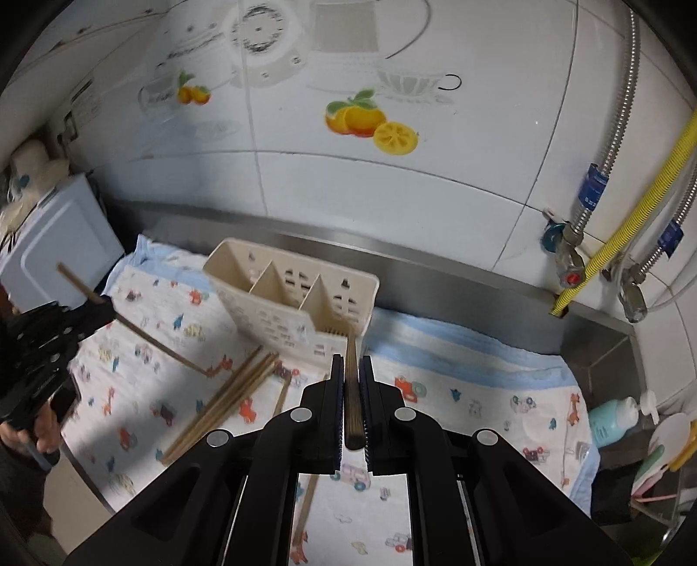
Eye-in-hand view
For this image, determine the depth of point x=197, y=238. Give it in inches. Approx. 17.0 in
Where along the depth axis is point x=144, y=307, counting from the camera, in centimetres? Approx. 40.5 cm
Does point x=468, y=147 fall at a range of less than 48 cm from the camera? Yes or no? Yes
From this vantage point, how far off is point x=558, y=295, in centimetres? Approx. 29.8 cm
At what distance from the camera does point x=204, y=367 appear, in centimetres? Approx. 34.7 cm
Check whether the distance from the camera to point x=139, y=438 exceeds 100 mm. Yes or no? Yes
